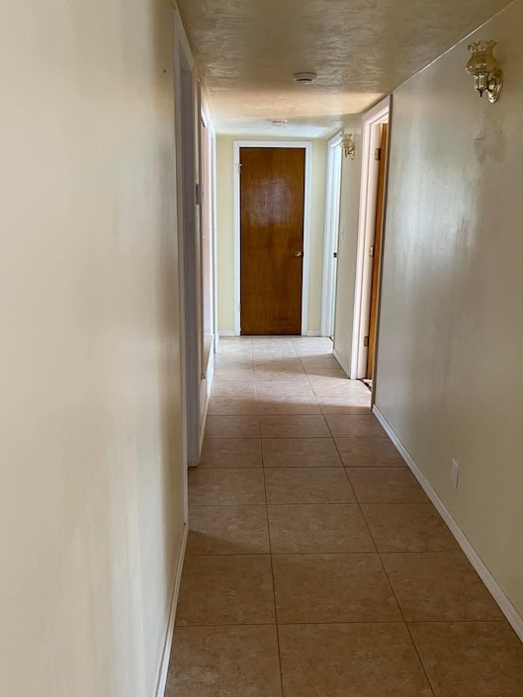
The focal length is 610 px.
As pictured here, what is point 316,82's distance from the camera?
11.9 ft

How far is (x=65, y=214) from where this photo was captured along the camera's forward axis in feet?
2.81

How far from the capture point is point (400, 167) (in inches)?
148

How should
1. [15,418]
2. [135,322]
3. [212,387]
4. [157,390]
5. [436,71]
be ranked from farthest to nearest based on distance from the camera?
[212,387]
[436,71]
[157,390]
[135,322]
[15,418]

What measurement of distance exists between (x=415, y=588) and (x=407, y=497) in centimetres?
79

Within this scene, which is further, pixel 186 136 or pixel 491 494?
pixel 186 136

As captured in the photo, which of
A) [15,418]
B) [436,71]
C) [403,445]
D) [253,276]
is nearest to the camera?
[15,418]

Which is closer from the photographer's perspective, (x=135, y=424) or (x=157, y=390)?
(x=135, y=424)

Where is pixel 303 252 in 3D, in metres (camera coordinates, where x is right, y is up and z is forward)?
(0.47, 1.08, 6.92)

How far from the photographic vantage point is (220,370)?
554cm

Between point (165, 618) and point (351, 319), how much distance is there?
141 inches

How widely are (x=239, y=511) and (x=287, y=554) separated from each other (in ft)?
1.39

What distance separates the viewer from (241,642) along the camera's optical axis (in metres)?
2.08

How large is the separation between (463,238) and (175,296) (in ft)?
4.28

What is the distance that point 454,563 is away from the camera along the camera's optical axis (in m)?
2.54

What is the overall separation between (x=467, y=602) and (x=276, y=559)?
770 mm

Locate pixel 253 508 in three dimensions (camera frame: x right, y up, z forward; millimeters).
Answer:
(-38, -783, 2986)

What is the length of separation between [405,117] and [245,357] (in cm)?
300

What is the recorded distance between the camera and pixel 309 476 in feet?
11.0

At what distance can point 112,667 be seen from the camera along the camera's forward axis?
119 cm

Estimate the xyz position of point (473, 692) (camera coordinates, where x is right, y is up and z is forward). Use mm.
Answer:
(652, -1060, 1858)

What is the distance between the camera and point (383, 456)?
3.64 meters

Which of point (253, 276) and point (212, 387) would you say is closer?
point (212, 387)
